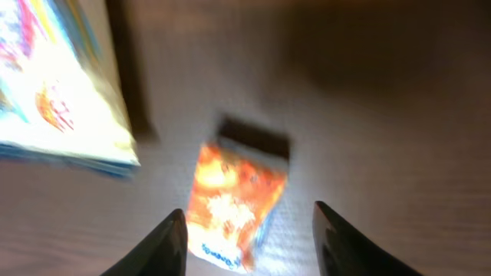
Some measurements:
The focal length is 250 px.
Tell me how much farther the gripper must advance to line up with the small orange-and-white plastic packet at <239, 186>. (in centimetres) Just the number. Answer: 4.3
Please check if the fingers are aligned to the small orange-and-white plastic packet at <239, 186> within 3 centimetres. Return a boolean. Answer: true
